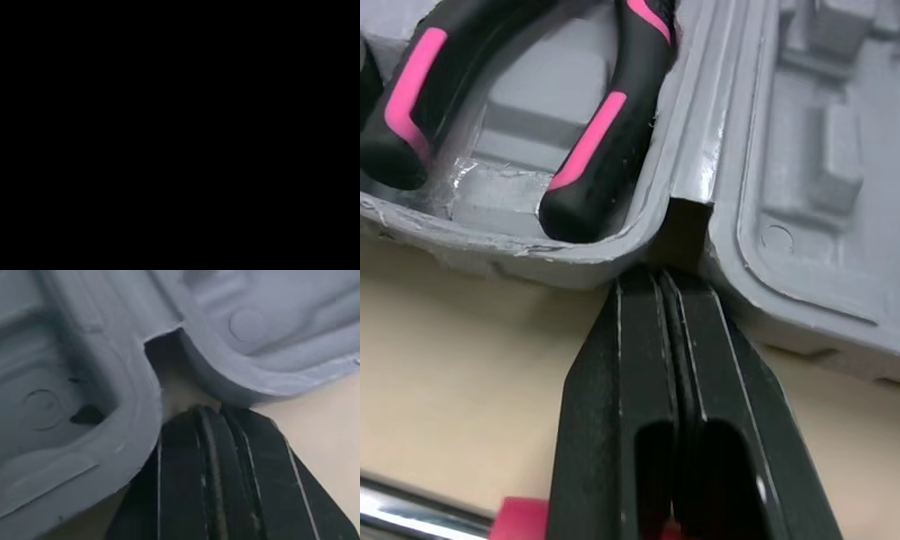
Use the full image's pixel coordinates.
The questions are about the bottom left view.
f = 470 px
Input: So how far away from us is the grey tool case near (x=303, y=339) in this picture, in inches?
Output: ~3.4 inches
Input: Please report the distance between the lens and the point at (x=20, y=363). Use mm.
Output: ~88 millimetres
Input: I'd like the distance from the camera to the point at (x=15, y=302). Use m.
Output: ~0.088 metres
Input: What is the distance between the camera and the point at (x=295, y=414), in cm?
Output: ~10.3 centimetres
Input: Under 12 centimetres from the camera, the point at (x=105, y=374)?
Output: Yes
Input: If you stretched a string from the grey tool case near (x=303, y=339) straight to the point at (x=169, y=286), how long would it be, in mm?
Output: ~27 millimetres
